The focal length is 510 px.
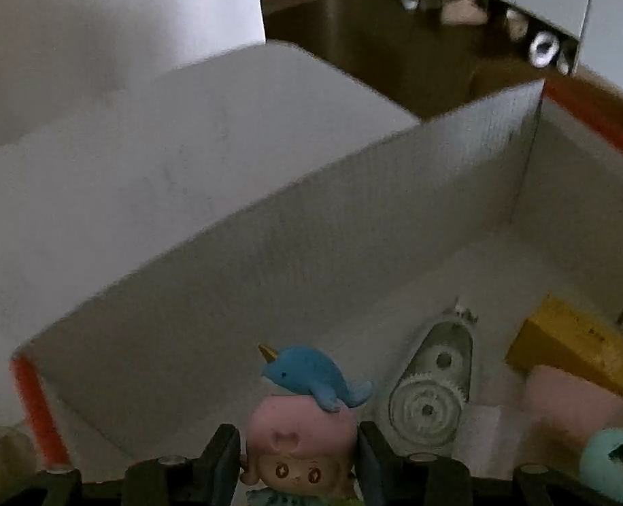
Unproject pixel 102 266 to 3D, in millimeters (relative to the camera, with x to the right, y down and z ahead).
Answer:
(-136, 6, 313)

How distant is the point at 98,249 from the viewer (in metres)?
0.32

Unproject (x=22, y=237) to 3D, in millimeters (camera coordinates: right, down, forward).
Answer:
(-213, -17, 336)

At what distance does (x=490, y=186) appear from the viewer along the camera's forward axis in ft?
0.89

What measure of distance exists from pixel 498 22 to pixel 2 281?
216.9 centimetres

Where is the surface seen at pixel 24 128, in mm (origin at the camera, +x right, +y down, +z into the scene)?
(-631, -296, 988)

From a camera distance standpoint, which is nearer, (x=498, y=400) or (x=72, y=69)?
(x=498, y=400)

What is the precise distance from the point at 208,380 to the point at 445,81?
68.11 inches

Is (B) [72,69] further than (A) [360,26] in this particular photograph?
No

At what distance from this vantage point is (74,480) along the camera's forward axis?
0.09m

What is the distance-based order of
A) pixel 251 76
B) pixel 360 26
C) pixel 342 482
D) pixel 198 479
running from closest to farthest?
1. pixel 198 479
2. pixel 342 482
3. pixel 251 76
4. pixel 360 26

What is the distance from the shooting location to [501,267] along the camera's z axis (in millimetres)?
289

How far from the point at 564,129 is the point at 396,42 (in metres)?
1.89

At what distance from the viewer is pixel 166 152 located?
1.251 ft

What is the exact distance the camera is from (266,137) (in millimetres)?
381

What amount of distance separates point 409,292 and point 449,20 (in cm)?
206.2

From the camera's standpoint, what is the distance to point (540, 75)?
15.13 inches

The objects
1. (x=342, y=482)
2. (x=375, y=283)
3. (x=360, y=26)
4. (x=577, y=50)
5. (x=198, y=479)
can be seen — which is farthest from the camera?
(x=360, y=26)

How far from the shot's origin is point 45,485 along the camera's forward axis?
8.1cm

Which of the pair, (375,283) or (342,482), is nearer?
(342,482)

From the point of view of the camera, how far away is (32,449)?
23.1cm

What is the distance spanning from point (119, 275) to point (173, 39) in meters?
0.94

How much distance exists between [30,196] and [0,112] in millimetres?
764
